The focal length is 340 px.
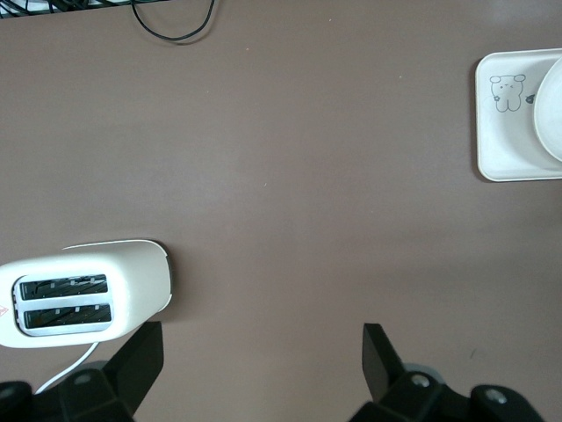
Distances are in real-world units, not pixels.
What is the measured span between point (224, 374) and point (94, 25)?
694 millimetres

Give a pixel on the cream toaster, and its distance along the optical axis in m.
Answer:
[83, 292], 0.512 m

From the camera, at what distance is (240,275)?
63.0 centimetres

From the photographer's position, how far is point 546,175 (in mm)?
591

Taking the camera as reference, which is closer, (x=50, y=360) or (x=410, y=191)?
(x=410, y=191)

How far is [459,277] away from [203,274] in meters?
0.47

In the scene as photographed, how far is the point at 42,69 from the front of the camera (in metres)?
0.63

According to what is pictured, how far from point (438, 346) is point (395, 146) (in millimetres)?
373

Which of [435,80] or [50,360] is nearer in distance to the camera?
[435,80]

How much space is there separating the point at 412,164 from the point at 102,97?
0.58 m

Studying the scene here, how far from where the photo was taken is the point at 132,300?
48.4 centimetres

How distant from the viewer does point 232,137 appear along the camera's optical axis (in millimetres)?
621

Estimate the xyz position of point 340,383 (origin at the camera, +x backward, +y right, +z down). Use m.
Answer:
(-0.629, 0.105, 0.313)

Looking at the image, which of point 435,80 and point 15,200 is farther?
point 15,200

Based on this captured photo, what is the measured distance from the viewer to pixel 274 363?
63.3 cm

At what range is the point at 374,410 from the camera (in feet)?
0.28

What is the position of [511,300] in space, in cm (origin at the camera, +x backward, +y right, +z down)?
(-60.8, 41.0, 15.4)

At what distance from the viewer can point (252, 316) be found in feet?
2.07
